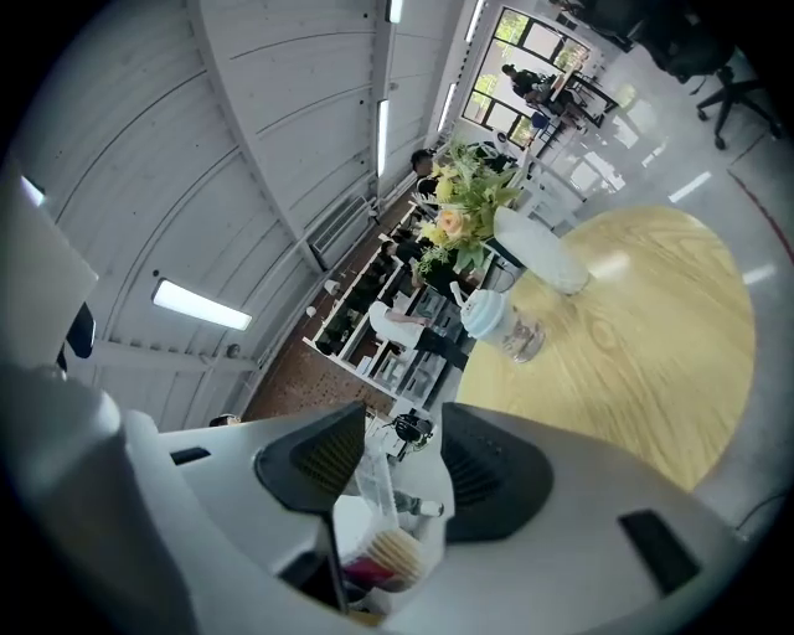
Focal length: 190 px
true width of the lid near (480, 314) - 6.3 cm
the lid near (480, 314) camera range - 30.2 cm
